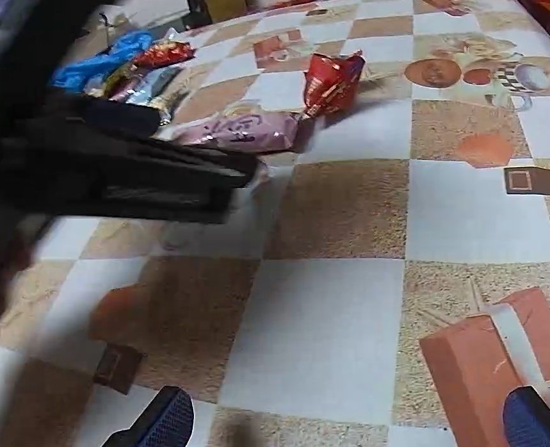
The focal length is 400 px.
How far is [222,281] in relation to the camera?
16.9 cm

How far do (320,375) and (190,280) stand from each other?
0.253 ft

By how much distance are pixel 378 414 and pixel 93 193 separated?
110 millimetres

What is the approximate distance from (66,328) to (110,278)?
0.036 m

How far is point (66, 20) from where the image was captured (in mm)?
82

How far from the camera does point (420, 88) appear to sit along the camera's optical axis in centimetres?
23.7

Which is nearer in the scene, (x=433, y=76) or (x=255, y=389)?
(x=255, y=389)

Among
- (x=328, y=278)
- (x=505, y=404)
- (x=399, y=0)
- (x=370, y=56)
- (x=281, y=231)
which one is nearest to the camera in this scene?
(x=505, y=404)

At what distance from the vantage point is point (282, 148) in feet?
0.727

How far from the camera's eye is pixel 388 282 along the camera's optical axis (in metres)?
0.143

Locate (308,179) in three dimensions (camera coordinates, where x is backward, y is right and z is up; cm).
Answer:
(-19.9, 1.7, 2.2)

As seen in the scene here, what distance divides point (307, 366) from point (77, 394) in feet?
0.352

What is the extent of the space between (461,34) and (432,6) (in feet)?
0.344

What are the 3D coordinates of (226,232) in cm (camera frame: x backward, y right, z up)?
(-19.0, -2.3, -0.4)

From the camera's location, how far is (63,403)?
0.149 meters

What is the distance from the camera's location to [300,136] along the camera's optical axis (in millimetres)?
231

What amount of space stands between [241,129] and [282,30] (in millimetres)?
242

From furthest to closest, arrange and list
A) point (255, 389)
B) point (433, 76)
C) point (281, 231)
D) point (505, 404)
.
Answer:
point (433, 76) → point (281, 231) → point (255, 389) → point (505, 404)

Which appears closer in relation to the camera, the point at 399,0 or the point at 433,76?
the point at 433,76

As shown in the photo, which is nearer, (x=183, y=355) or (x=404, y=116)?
(x=183, y=355)

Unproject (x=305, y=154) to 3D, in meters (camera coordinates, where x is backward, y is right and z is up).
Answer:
(-0.216, 0.016, 0.038)

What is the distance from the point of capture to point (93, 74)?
471mm

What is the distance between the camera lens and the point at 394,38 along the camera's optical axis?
31.3 centimetres
